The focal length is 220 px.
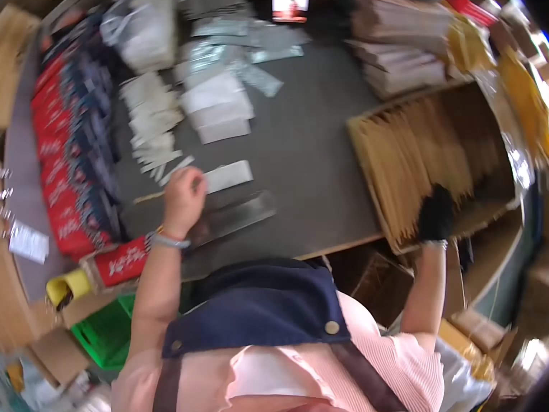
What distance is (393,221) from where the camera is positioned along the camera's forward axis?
40.6 cm

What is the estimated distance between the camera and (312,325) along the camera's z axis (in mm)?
219

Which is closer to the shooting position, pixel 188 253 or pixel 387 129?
pixel 387 129

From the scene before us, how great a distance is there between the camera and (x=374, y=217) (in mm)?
452

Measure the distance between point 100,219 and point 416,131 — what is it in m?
0.725

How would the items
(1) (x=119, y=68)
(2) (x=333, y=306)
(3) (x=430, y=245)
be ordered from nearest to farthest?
(2) (x=333, y=306), (3) (x=430, y=245), (1) (x=119, y=68)

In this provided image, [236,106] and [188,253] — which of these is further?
[188,253]

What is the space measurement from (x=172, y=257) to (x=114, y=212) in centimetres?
21.6

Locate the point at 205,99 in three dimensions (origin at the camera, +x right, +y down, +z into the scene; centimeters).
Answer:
(-12.5, -20.2, 36.6)

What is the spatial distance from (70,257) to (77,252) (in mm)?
52

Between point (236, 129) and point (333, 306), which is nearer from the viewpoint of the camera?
point (333, 306)

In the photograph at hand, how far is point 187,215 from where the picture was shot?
0.359 meters

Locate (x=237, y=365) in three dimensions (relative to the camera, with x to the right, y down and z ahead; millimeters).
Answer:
(-33, 164, 182)

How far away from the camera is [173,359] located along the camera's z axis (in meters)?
0.184

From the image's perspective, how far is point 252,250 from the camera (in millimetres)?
442

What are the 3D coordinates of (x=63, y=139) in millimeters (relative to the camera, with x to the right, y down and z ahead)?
(-519, -167, 339)

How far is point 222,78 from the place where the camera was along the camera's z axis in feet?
1.222

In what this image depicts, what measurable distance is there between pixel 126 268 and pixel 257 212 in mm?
343

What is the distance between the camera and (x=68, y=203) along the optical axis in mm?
371

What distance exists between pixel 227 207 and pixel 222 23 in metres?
0.438

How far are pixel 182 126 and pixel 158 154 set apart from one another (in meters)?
0.081

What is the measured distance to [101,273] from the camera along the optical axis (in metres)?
0.408

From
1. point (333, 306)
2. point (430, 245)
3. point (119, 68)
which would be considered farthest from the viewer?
point (119, 68)
